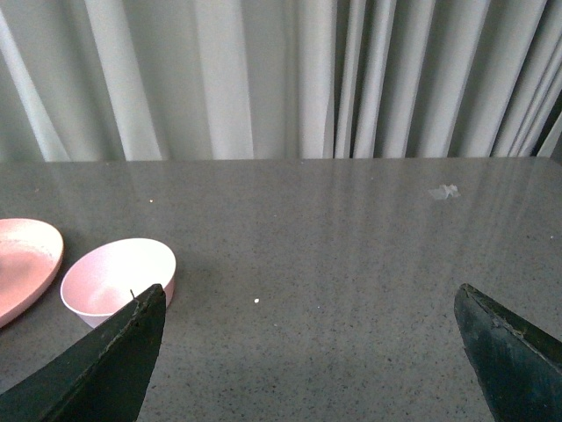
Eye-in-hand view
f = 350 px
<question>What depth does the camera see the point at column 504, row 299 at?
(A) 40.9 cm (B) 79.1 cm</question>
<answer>(A)</answer>
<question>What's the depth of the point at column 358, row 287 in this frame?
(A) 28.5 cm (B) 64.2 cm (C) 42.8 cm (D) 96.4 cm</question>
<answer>(C)</answer>
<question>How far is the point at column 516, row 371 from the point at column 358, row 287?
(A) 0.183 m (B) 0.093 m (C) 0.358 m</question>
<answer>(C)</answer>
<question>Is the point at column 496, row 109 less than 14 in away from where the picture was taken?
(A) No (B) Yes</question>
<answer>(A)</answer>
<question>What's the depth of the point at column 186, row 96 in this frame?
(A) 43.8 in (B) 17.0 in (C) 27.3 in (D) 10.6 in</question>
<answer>(C)</answer>
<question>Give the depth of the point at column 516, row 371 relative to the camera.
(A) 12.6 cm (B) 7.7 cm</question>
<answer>(B)</answer>
